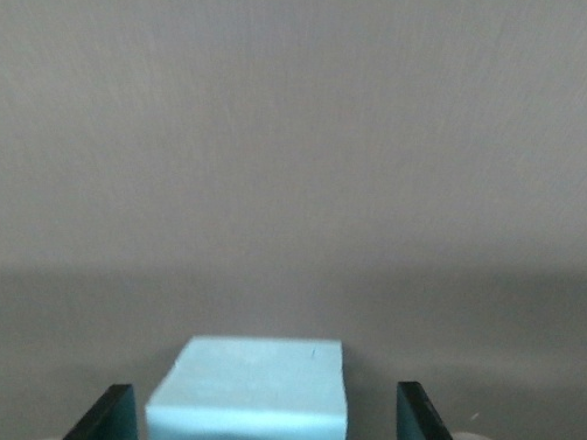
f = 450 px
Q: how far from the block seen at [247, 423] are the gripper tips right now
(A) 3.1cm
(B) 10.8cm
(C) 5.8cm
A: A
